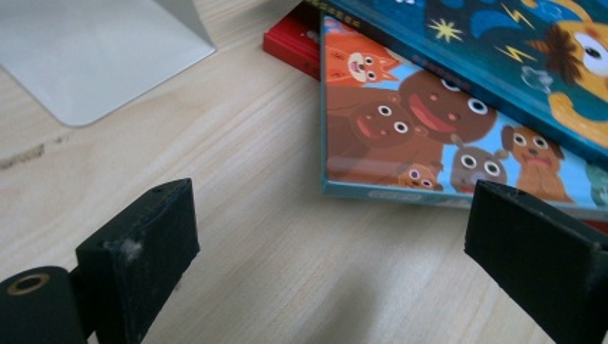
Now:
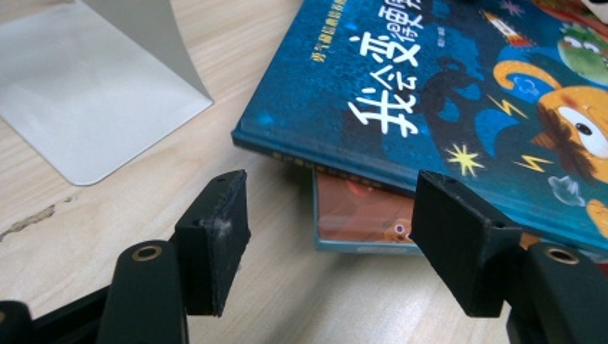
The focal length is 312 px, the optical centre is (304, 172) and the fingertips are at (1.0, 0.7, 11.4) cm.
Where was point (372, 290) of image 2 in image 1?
[380, 244]
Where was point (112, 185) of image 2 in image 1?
[106, 128]
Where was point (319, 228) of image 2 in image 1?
[327, 169]
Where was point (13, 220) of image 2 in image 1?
out of view
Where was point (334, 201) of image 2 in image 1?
[344, 143]
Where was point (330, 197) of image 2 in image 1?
[340, 138]
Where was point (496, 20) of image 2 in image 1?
out of view
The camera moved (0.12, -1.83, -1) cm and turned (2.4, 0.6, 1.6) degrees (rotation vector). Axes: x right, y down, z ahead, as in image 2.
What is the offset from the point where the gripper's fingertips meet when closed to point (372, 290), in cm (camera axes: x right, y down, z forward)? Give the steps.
In image 1: (380, 244)
Lens distortion: small
Without the rotation = (380, 244) rotated by (-2.4, -0.6, -1.6) degrees = (380, 256)
Parallax in y = 256 - 290 = -34 px
Pixels from centre = 256 - 172 = 84 px
Depth = (focal length × move down - pixels from centre × move ahead) / parallax = (312 × (-1.83) - 84 × (-1)) / (-34) = (-570.96 - (-84)) / (-34) = -486.96 / (-34) = 14.3 cm
Right of the camera = (x - centre x) × depth / focal length = (372 - 304) × 14.3 / 312 = 3.1 cm
Down from the camera = (y - centre y) × depth / focal length = (290 - 172) × 14.3 / 312 = 5.4 cm
Offset = (right, down, depth) - fingertips = (3.1, 5.4, 14.3) - (1.0, 0.7, 11.4) = (2.1, 4.7, 2.9) cm
Would closing now pinch that exact spot? no
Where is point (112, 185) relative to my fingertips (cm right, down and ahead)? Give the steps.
In image 1: (106, 128)
Lens distortion: small
Without the rotation = (106, 128) rotated by (-2.4, -0.6, -1.6) degrees = (101, 147)
Parallax in y = 147 - 185 = -38 px
Pixels from centre = 147 - 172 = -25 px
Depth = (focal length × move down - pixels from centre × move ahead) / parallax = (312 × (-1.83) - (-25) × (-1)) / (-38) = (-570.96 - 25) / (-38) = -595.96 / (-38) = 15.7 cm
Right of the camera = (x - centre x) × depth / focal length = (112 - 304) × 15.7 / 312 = -9.7 cm
Down from the camera = (y - centre y) × depth / focal length = (185 - 172) × 15.7 / 312 = 0.7 cm
Offset = (right, down, depth) - fingertips = (-9.7, 0.7, 15.7) - (1.0, 0.7, 11.4) = (-10.7, 0.0, 4.3) cm
Would closing now pinch that exact spot? no
